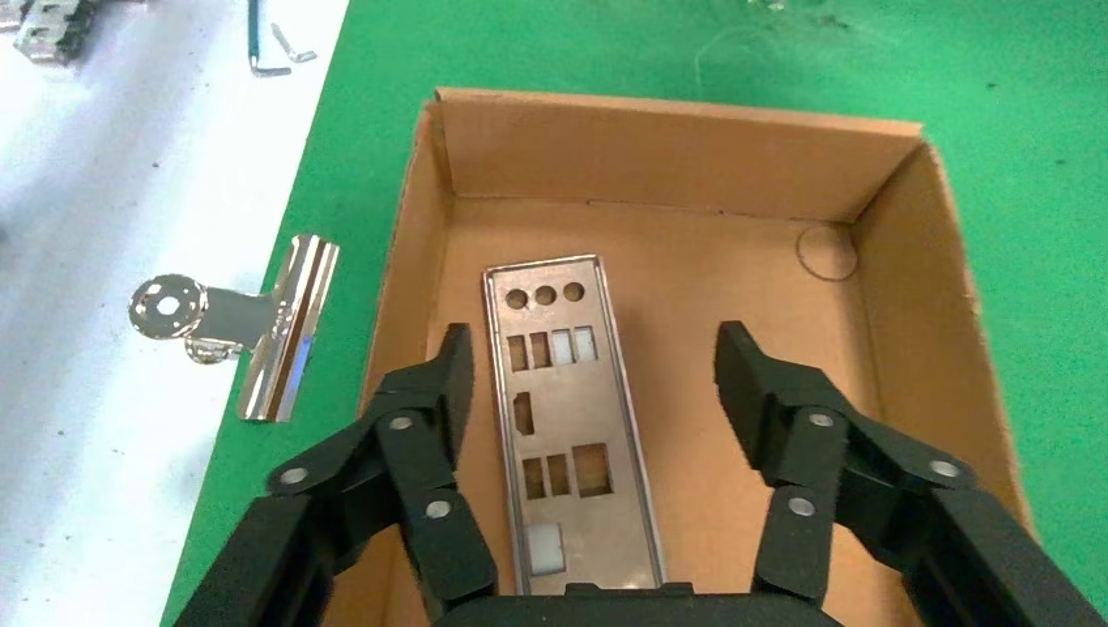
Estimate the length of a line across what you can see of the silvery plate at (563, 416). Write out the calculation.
True span ≈ 4.9 cm
Opposite edges: (501, 437), (635, 419)
Span in the image = sqrt((635 - 501)^2 + (437 - 419)^2) = 135 px
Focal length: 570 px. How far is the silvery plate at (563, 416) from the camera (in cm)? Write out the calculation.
Depth = focal length * true span / span in the image = 570 * 4.9 / 135 = 20.7 cm
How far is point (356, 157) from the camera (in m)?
0.25
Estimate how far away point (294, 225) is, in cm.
23.4
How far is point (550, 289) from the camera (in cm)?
22.4
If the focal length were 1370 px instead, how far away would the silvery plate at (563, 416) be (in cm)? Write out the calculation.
Depth = focal length * true span / span in the image = 1370 * 4.9 / 135 = 49.7 cm
